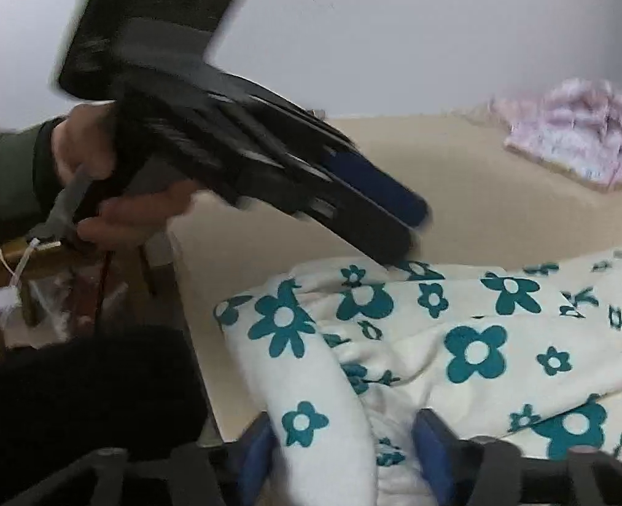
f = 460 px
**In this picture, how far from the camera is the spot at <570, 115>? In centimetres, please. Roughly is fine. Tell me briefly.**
49 centimetres from the camera.

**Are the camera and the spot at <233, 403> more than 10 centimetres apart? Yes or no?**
Yes.

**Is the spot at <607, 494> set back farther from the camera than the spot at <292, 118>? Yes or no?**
No.

